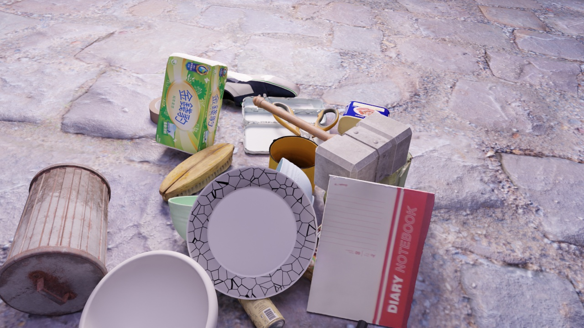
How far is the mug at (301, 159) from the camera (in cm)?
82.3
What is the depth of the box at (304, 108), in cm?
98.8
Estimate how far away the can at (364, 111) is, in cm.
102.2
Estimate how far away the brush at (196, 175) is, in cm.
82.8
